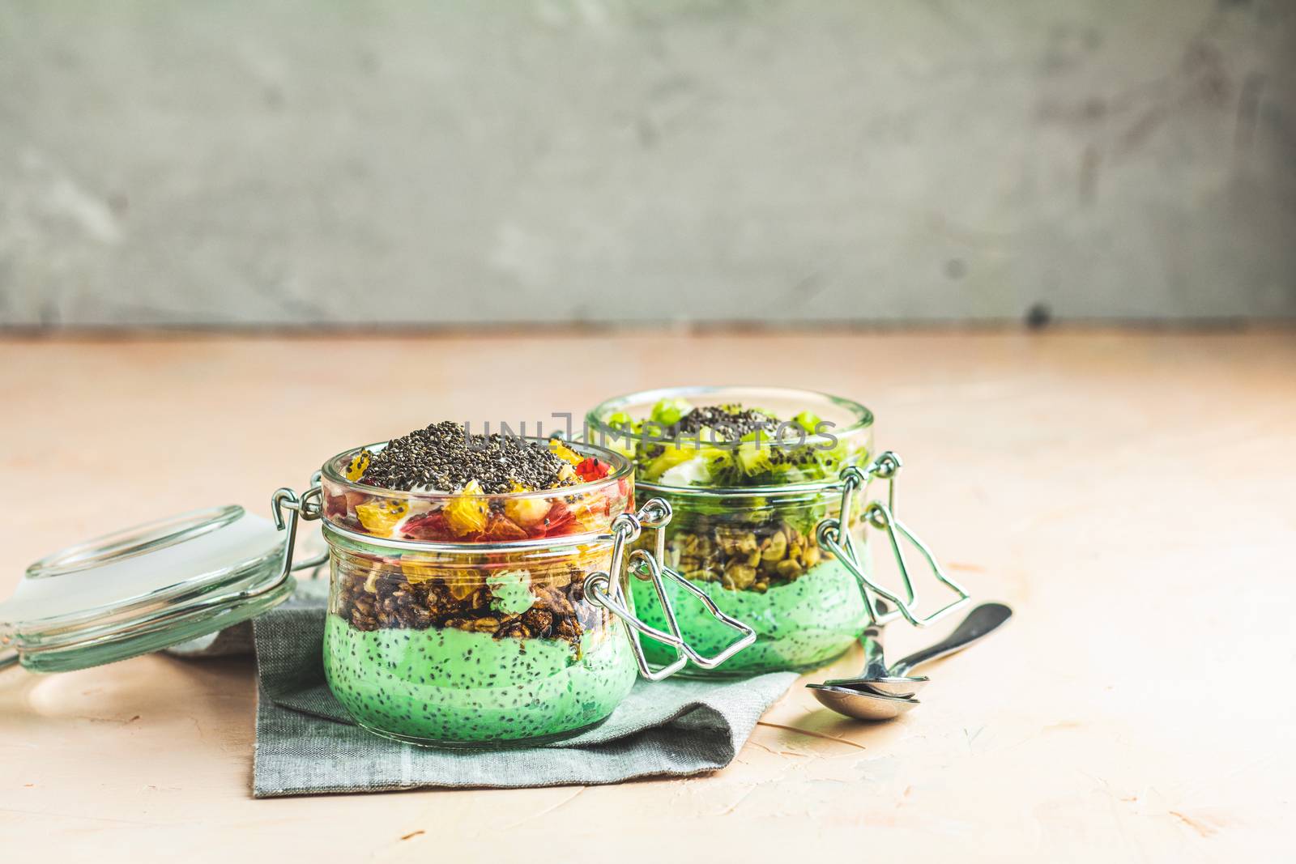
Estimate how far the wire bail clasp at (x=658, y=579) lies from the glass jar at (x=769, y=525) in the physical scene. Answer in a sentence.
Measured in 3D, the distance from the glass jar at (x=769, y=525) to the wire bail clasp at (x=658, y=579) is 5.7 centimetres.
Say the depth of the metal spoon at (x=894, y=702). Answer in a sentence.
The distance from the camera to the metal spoon at (x=894, y=702) is 69.0 centimetres.
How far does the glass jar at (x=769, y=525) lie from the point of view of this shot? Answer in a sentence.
The glass jar at (x=769, y=525) lies at roughly 71.5 centimetres from the camera.
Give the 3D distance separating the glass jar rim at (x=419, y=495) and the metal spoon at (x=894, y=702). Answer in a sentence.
The vector from the glass jar rim at (x=419, y=495) to the metal spoon at (x=894, y=702) has a length of 17.7 centimetres.
